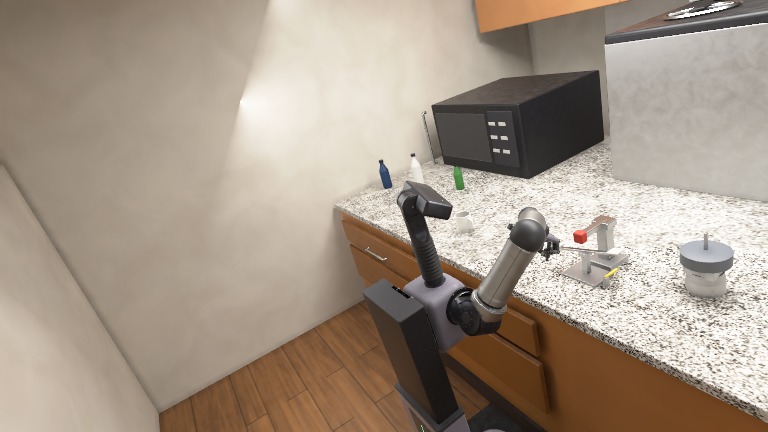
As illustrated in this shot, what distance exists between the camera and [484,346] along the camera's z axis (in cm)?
208.3

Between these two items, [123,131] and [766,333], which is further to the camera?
[123,131]

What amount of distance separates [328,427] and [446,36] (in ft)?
9.735

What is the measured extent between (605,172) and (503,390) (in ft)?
4.443

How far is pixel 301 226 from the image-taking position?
3.228m

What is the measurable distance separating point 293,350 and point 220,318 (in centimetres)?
58.7

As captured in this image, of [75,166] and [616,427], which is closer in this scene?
[616,427]

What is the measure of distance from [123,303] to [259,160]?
49.36 inches

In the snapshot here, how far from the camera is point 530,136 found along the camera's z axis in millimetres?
2618

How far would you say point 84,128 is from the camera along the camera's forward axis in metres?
2.461

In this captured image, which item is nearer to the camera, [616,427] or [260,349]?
[616,427]

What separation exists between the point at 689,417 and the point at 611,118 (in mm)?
1495

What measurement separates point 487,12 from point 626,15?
38.66 inches

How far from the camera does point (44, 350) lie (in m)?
1.792

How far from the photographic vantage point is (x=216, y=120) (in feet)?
9.152

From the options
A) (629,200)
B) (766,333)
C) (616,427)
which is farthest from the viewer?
(629,200)

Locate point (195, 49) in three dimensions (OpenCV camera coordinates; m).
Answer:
(-1.154, -1.020, 2.647)

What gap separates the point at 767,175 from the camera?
175.7cm

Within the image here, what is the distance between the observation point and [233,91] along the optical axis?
9.194ft

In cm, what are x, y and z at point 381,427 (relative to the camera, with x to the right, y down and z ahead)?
(-1.4, 117.3, 239.9)

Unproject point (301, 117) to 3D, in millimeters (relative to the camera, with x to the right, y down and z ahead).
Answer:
(-583, -696, 3055)

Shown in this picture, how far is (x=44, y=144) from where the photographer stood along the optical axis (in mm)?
2389

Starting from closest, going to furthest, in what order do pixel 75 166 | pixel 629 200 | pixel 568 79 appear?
pixel 629 200, pixel 75 166, pixel 568 79
